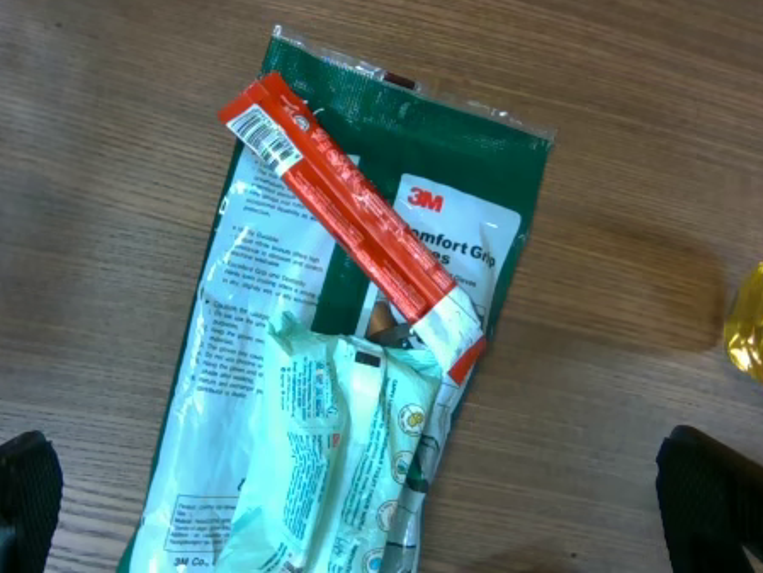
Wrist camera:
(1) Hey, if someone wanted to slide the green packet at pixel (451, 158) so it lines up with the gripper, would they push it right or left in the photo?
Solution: left
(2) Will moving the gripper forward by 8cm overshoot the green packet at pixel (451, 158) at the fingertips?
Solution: no
